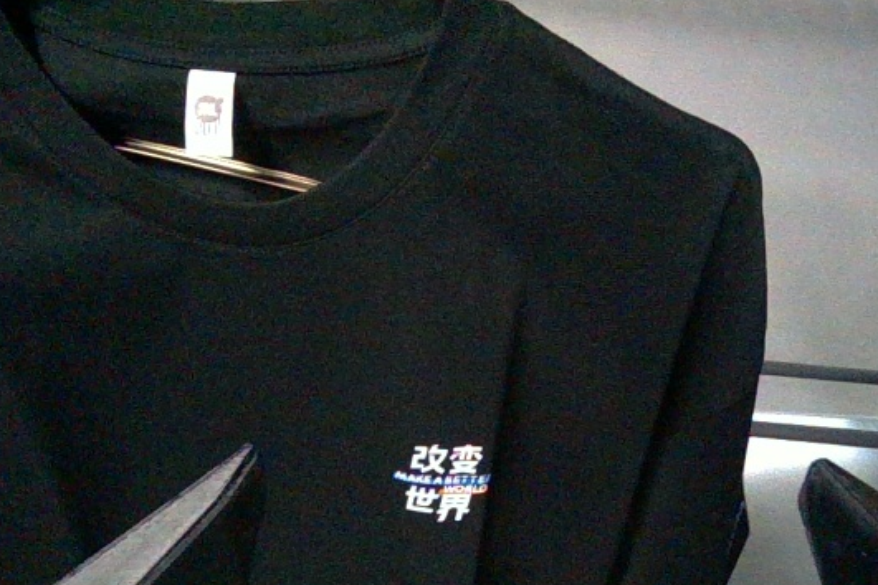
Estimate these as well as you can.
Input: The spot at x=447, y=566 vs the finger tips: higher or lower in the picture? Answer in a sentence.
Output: The spot at x=447, y=566 is lower in the picture.
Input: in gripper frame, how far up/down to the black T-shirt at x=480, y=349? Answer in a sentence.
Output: It's 6.5 centimeters down.
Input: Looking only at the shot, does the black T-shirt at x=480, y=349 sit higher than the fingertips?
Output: Yes.
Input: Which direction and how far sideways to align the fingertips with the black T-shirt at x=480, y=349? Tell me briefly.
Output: For the black T-shirt: 0.3 centimeters to the left.
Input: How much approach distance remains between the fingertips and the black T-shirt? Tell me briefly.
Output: 15.7 centimeters from the fingertips.
